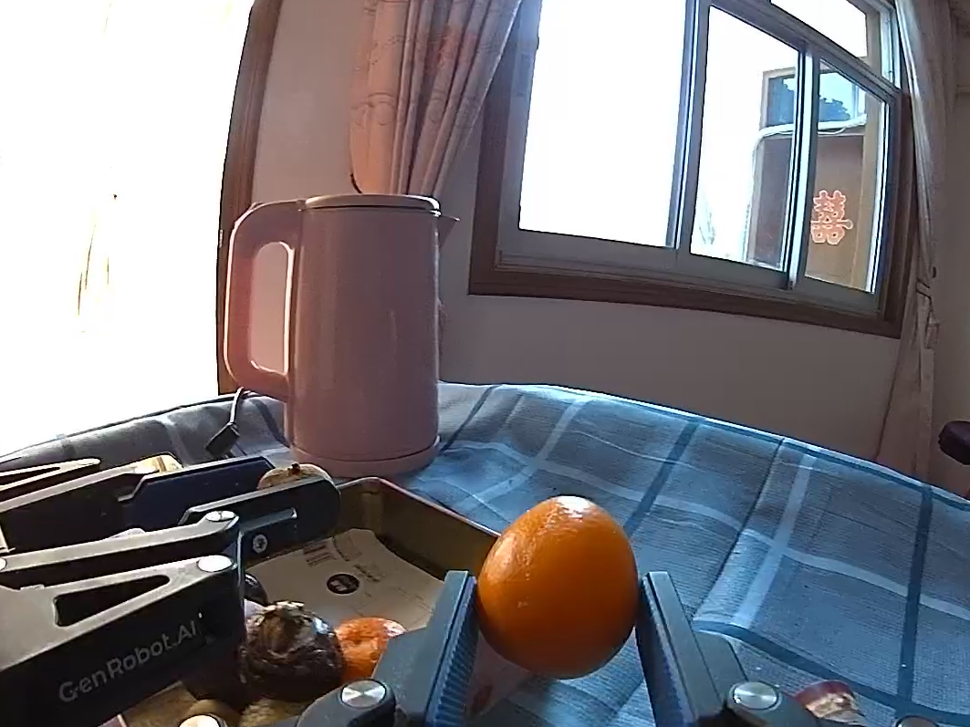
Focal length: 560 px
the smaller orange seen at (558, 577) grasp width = 1.3 in
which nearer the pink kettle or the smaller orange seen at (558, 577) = the smaller orange
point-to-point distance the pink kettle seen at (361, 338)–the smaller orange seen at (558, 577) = 14.3 in
